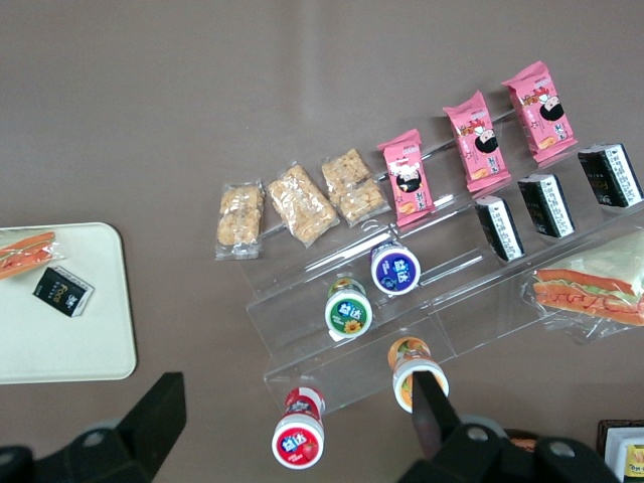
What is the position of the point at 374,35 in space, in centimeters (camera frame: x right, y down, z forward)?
(7.1, -30.4, 56.7)

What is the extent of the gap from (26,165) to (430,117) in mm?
641

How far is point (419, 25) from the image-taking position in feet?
1.844

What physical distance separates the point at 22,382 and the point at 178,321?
0.303 m

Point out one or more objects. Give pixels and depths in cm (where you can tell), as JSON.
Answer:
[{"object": "blue-lidded canister", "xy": [395, 271], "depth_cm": 44.3}, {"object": "orange-lidded canister", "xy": [412, 370]}]

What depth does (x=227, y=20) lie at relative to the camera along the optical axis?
22.58 inches

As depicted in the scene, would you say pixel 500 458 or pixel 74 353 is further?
pixel 74 353

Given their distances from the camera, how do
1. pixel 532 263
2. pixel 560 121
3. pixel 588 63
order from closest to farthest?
pixel 532 263 < pixel 560 121 < pixel 588 63

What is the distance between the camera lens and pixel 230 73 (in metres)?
0.584

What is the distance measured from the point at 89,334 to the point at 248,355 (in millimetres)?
272

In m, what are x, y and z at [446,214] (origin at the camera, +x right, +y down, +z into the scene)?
(0.171, -0.039, 0.553)

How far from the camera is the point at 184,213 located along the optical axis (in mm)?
616

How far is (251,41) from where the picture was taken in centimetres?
57.6

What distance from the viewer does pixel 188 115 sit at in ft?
1.952

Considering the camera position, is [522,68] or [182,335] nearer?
[522,68]

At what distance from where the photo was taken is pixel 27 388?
2.190ft

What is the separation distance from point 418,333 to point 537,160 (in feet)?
0.985

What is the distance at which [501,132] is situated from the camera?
57.3 centimetres
